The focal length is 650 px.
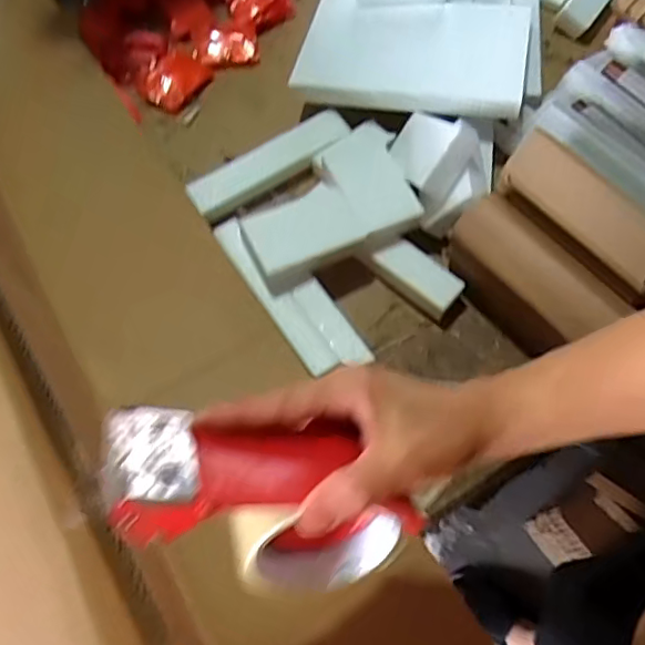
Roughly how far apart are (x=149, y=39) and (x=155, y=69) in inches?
1.57

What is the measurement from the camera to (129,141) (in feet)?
2.352

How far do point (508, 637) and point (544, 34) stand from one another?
3.156 feet

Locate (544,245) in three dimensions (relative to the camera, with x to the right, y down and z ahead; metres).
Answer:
(0.208, -0.072, 0.605)

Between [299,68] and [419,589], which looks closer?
[419,589]

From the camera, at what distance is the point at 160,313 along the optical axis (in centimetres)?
65.7

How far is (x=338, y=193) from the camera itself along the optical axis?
2.249ft

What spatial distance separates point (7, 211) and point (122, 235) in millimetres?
128

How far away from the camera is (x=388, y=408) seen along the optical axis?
33.4 cm

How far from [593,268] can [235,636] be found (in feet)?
1.487

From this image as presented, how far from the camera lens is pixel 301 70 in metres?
0.716

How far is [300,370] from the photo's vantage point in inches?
24.33

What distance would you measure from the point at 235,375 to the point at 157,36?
46.7 centimetres

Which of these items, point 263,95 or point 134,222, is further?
point 263,95

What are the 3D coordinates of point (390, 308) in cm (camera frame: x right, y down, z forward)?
(7.3, -1.5, 69.3)

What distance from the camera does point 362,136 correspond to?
72.2 centimetres

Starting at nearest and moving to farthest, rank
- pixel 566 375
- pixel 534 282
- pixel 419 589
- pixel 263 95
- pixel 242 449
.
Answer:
pixel 242 449, pixel 566 375, pixel 419 589, pixel 534 282, pixel 263 95

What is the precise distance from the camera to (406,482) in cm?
31.6

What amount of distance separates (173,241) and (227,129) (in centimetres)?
18.1

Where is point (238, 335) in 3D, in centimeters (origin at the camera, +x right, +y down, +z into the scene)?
(-8.3, 1.3, 64.0)

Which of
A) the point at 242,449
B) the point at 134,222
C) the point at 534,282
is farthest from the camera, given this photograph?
the point at 134,222

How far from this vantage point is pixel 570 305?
0.593m

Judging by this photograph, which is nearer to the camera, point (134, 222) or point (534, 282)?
point (534, 282)
